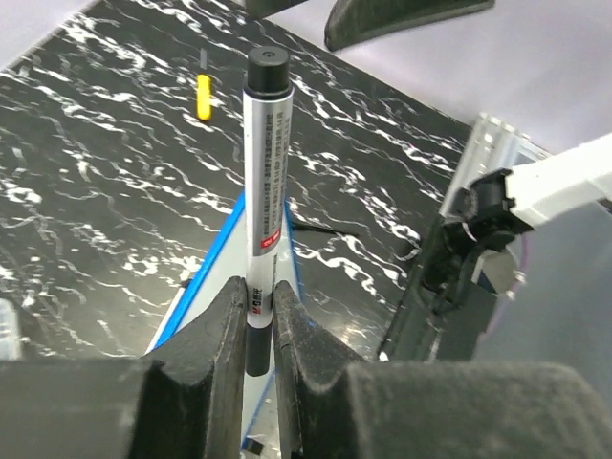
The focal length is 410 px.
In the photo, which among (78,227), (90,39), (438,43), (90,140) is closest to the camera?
(78,227)

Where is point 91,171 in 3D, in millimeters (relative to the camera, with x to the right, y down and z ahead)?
(-310, -84, 568)

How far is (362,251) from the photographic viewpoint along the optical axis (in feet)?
2.051

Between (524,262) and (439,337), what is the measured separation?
0.211 meters

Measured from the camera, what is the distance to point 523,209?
522 millimetres

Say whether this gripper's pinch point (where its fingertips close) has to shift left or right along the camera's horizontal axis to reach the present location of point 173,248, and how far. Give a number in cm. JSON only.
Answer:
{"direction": "left", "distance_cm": 16.4}

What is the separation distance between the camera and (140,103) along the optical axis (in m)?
0.639

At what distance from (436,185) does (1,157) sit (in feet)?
2.202

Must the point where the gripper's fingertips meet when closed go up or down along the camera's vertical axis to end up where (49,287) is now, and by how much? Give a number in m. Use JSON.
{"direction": "down", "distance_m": 0.054}

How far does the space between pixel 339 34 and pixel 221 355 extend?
0.157 m

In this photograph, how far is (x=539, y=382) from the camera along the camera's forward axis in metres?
0.035

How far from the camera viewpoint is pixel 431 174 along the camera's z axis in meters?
0.724

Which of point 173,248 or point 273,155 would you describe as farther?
point 173,248

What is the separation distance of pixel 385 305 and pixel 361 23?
46.5 centimetres

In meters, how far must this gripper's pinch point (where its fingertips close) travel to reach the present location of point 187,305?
0.101

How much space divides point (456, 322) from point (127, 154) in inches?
21.31

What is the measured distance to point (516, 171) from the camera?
54.1cm

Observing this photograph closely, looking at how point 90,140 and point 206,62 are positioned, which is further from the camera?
point 206,62

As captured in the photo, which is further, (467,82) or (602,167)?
(467,82)

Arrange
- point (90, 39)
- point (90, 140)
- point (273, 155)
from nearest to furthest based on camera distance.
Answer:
point (273, 155) < point (90, 140) < point (90, 39)

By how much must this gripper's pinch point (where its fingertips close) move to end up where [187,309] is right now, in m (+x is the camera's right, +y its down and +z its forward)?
(-0.051, 0.027, 0.084)

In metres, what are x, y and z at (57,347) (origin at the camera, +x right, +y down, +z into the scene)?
(-0.296, 0.141, 0.463)

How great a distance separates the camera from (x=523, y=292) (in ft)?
2.189

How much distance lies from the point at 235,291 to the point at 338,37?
0.413 ft

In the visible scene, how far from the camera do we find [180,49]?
2.322ft

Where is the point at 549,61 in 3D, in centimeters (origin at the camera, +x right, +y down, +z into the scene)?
(38.6, -26.8, 69.8)

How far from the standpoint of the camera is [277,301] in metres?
0.119
